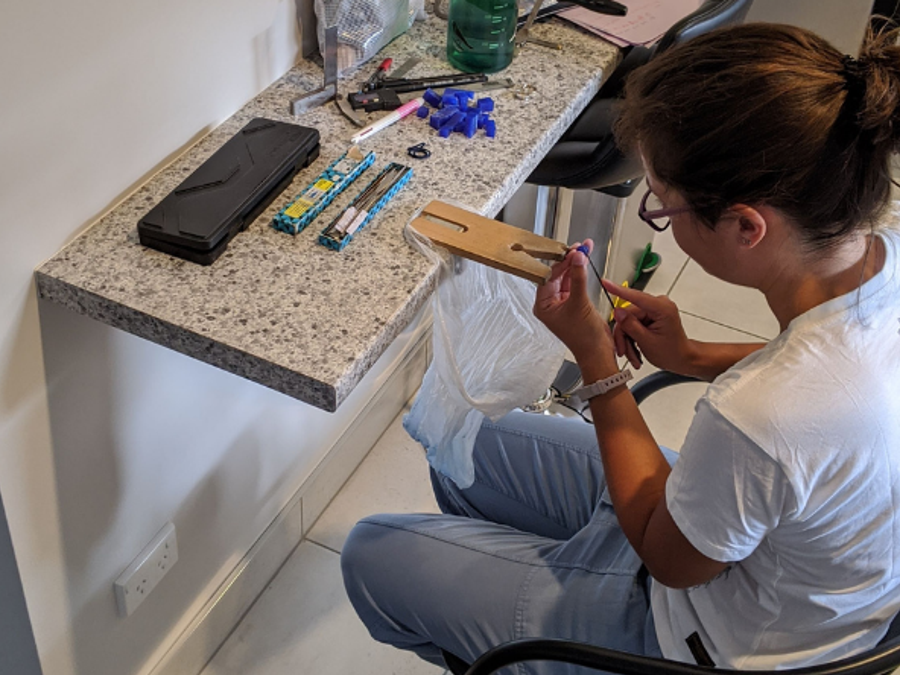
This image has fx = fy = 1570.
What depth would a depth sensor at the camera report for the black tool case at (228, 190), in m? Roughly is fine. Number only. 1.6
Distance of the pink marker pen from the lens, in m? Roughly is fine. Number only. 1.8
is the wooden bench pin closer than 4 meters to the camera yes
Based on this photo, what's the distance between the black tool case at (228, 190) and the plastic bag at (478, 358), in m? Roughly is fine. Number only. 0.3
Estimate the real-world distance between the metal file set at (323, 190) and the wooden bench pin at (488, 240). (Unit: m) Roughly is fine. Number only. 0.2
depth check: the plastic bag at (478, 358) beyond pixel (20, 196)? yes
